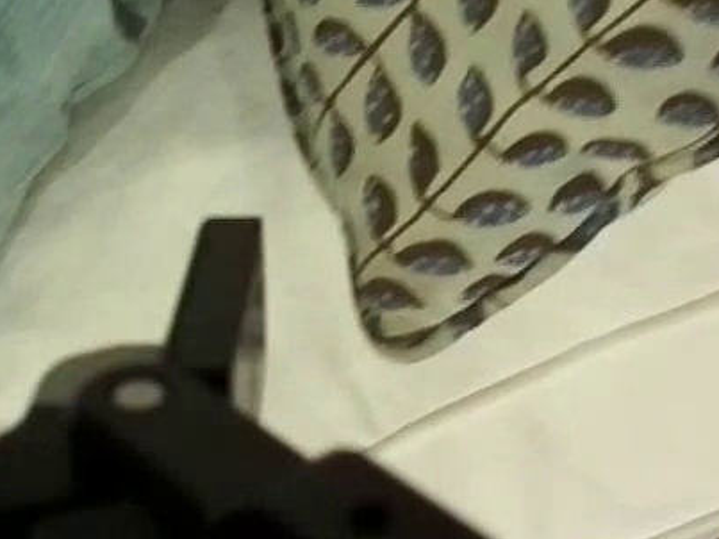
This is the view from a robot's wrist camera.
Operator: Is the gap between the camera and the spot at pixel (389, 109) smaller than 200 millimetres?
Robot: no
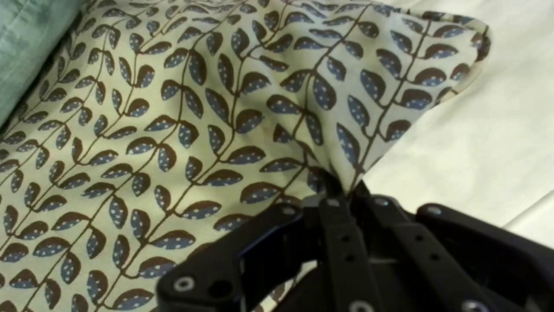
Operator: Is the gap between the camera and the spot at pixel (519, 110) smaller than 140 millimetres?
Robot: no
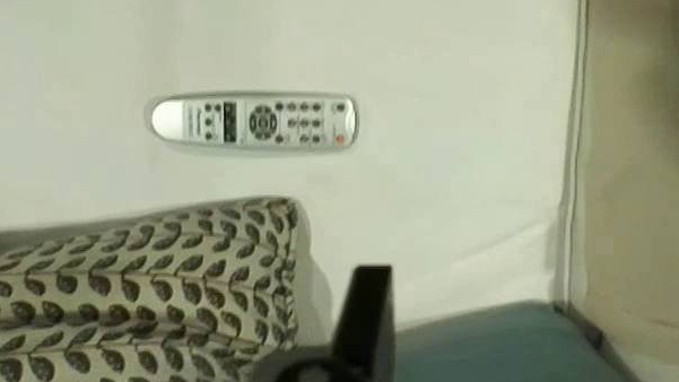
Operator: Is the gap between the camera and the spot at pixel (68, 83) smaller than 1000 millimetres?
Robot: yes
